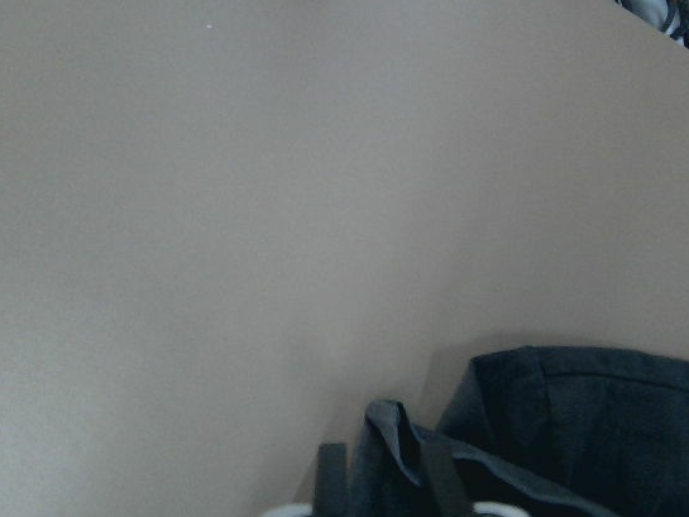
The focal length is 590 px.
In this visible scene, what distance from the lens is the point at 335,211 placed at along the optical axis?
0.808ft

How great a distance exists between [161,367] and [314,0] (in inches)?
6.89

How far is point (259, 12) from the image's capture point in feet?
0.854

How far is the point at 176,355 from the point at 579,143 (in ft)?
0.696

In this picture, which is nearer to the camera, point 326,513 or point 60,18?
point 326,513

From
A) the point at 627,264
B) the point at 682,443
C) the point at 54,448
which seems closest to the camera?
the point at 54,448

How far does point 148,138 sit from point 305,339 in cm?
10.1

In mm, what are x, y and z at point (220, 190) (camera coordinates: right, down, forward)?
(-50, -27, 236)

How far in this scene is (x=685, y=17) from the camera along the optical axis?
38.4 centimetres

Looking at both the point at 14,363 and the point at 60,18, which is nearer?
the point at 14,363

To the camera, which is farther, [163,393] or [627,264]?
[627,264]

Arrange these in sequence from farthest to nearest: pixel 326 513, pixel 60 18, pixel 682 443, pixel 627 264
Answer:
1. pixel 627 264
2. pixel 682 443
3. pixel 60 18
4. pixel 326 513

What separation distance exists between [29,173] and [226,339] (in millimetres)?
95

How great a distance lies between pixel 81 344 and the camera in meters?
0.203

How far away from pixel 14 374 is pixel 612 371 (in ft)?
0.771

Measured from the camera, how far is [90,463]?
0.628 feet

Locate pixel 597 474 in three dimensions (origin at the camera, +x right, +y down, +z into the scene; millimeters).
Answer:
(105, 90, 244)

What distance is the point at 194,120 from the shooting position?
240 mm

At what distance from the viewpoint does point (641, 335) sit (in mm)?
269

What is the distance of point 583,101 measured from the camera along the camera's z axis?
0.969 feet

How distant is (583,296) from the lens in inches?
10.51

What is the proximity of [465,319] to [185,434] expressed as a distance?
121 mm

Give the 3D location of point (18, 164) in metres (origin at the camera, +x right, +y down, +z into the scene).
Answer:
(-0.120, -0.034, 0.216)
